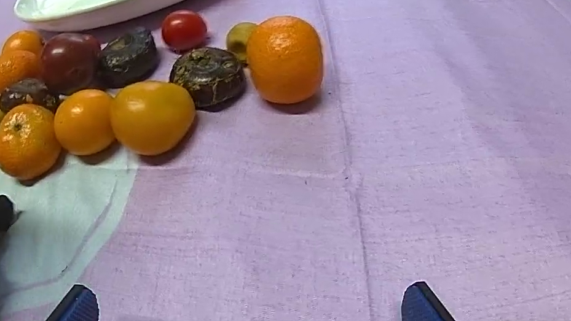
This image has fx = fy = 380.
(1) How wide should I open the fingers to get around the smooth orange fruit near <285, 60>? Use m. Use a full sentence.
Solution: Edge to edge, the smooth orange fruit near <285, 60> spans 0.037 meters.
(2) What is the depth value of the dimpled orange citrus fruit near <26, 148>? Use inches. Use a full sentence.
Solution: The depth of the dimpled orange citrus fruit near <26, 148> is 6.9 inches.
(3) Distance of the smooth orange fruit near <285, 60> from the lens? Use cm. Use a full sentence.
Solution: The z-distance from the camera to the smooth orange fruit near <285, 60> is 17.4 centimeters.
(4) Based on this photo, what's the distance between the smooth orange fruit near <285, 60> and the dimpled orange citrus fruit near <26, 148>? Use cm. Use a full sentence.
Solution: A straight line from the smooth orange fruit near <285, 60> to the dimpled orange citrus fruit near <26, 148> would be 14.2 centimeters long.
